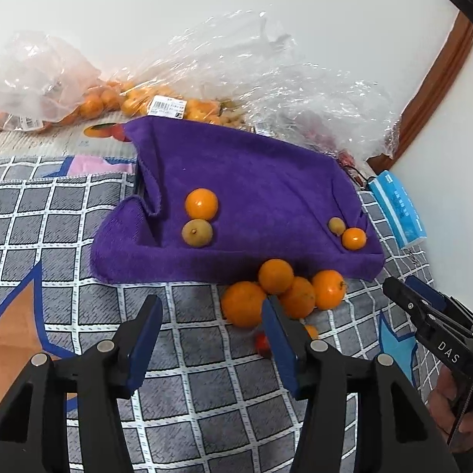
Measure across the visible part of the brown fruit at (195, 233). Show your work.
Actual size ≈ 2.8 cm
Edge pixels: (181, 233), (212, 233)
Size in pixels = 212 - 181 = 31 px
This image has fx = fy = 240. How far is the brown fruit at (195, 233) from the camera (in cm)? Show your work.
Depth = focal length · actual size / size in pixels = 240 · 2.8 / 31 = 21.7 cm
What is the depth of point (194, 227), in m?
0.209
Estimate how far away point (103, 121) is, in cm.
30.2
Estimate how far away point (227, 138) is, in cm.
31.2
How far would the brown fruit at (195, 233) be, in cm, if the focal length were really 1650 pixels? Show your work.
Depth = focal length · actual size / size in pixels = 1650 · 2.8 / 31 = 149.0 cm
